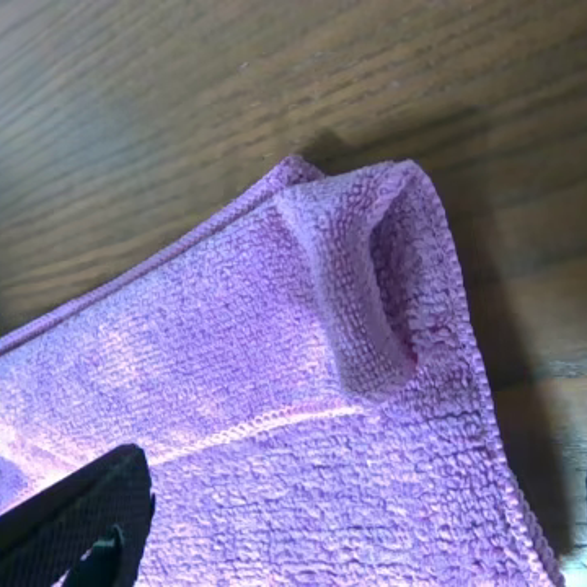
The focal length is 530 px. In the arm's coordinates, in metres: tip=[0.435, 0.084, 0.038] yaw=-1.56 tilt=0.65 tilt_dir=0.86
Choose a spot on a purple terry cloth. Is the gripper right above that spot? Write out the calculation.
Purple terry cloth: at (266, 357)
Going straight down, the gripper lands at: (438, 434)
Gap right in the image ≈ -0.048 m
Gap up in the image ≈ 0.016 m
Image right, in the arm's axes = (cos(yaw), sin(yaw)) = (cos(-1.56), sin(-1.56)) = (0.011, -1.000)
Image up, in the arm's axes = (-sin(yaw), cos(yaw)) = (1.000, 0.011)
Move = gap right × image right + gap up × image up = -0.048 × (0.011, -1.000) + 0.016 × (1.000, 0.011) = (0.015, 0.048) m
New position = tip + move = (0.435, 0.084) + (0.015, 0.048) = (0.450, 0.132) m
Length of the move = √(0.015² + 0.048²) = 0.050 m
Lined up (within 0.02 m)? 0.050 ≥ 0.02, so no
